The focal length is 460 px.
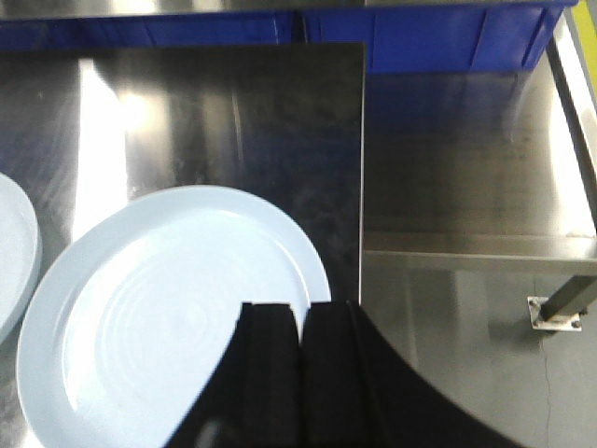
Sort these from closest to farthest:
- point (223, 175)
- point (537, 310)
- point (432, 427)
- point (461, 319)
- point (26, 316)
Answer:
point (432, 427) → point (26, 316) → point (223, 175) → point (537, 310) → point (461, 319)

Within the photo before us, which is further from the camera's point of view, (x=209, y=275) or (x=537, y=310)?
(x=537, y=310)

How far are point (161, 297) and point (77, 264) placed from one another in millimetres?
60

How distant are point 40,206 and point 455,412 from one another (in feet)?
1.178

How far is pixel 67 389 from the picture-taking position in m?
0.273

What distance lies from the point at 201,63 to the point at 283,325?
371 millimetres

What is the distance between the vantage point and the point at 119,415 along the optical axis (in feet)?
0.869

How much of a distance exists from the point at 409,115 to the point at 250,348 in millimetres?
879

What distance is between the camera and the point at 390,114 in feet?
3.028

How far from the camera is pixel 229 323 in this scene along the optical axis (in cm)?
28.9

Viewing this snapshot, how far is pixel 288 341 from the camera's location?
94mm

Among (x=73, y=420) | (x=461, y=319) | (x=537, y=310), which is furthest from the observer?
(x=461, y=319)

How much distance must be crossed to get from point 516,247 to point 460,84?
1.258 ft

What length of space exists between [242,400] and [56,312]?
262 mm

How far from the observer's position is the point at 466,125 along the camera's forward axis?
88.0cm

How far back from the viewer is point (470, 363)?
100.5cm

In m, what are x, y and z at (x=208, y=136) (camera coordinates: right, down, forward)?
(-0.073, -0.058, 0.376)

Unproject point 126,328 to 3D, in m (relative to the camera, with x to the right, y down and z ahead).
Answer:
(-0.108, 0.075, 0.294)

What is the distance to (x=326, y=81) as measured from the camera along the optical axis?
0.396 metres

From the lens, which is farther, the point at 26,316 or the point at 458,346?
the point at 458,346

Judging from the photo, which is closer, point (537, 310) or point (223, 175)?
point (223, 175)

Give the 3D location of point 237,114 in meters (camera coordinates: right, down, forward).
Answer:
(-0.051, -0.079, 0.386)

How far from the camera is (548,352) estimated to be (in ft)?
3.270
